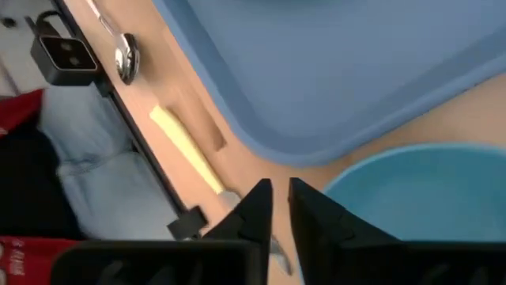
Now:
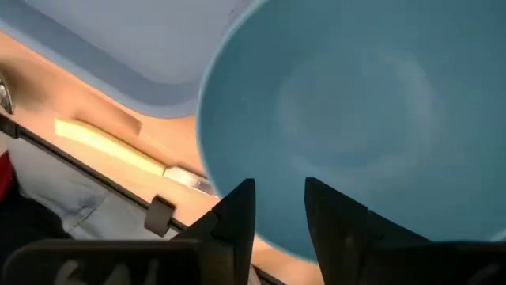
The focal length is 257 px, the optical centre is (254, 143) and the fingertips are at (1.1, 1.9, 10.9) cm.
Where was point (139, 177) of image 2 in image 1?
[194, 185]
